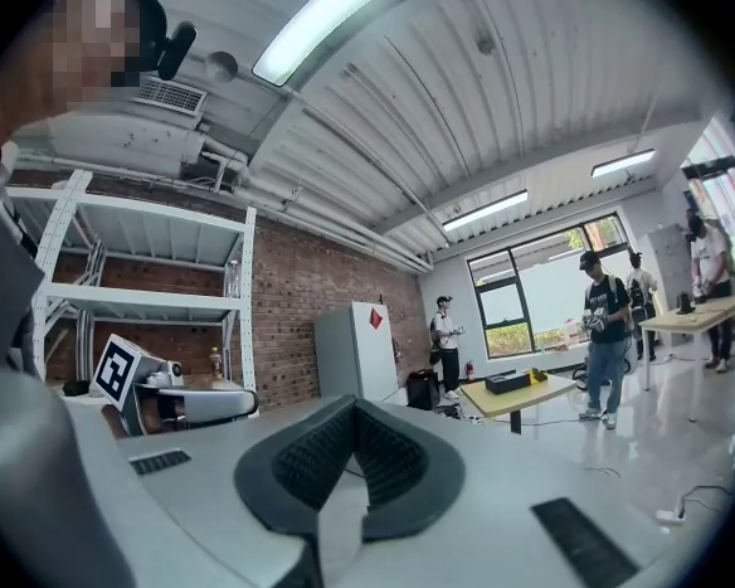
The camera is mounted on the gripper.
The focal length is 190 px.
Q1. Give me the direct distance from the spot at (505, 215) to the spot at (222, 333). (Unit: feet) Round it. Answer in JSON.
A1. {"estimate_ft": 15}

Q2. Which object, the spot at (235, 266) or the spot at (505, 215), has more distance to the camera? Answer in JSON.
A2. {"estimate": "spot at (505, 215)"}

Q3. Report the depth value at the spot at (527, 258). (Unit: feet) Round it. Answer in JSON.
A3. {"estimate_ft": 11}

